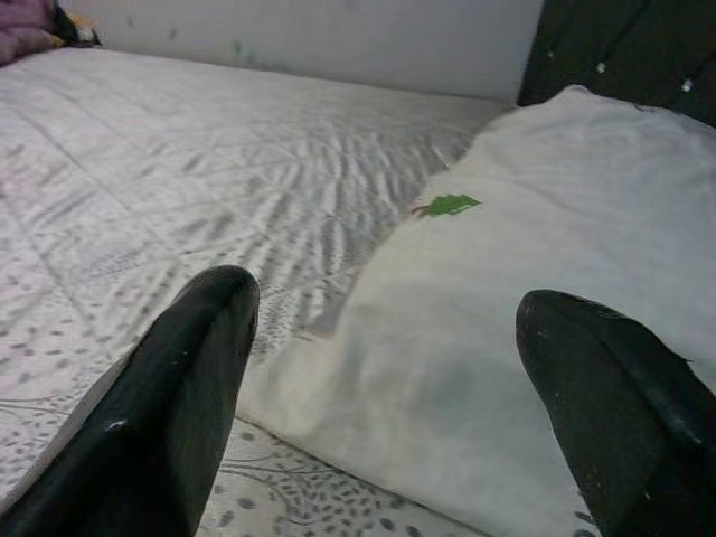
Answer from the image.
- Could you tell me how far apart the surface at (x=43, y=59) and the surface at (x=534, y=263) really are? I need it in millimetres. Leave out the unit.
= 1280
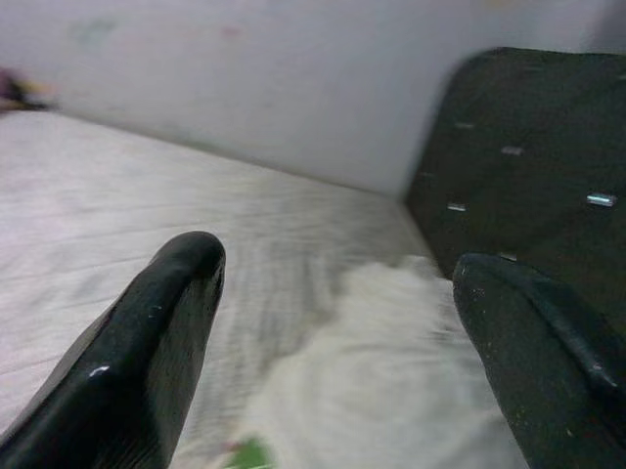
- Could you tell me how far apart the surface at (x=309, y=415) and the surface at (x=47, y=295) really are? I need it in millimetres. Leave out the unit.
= 478
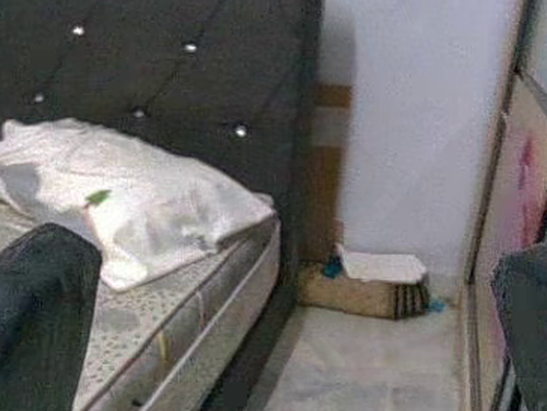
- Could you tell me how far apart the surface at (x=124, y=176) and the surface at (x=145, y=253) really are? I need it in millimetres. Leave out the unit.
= 161
